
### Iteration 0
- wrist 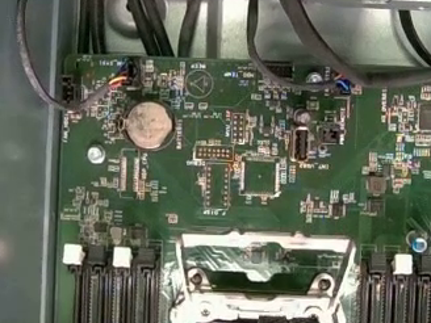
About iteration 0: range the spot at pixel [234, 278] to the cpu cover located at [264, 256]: 17 millimetres
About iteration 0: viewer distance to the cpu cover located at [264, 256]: 231 millimetres

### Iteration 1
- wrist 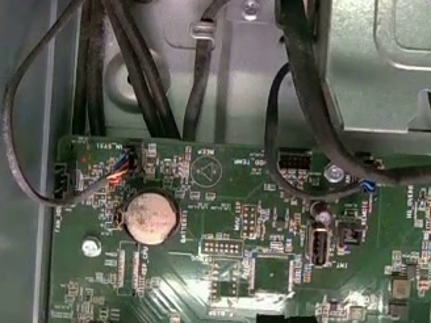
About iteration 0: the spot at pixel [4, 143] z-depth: 191 millimetres
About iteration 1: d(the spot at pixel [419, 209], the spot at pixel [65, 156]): 143 millimetres

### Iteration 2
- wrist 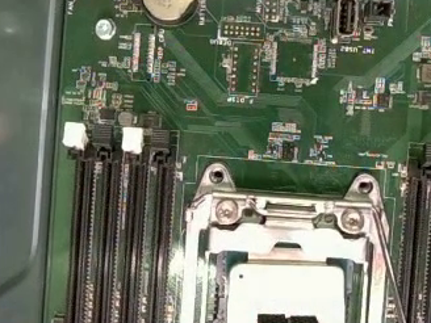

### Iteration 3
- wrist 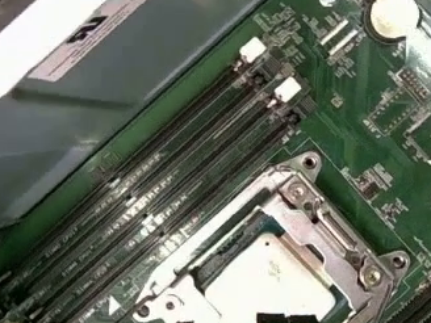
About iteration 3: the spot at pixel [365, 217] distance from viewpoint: 218 millimetres
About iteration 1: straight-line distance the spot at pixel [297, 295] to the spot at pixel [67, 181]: 101 millimetres
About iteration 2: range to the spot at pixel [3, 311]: 180 millimetres
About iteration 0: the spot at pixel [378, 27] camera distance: 233 millimetres
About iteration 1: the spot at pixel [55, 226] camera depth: 215 millimetres
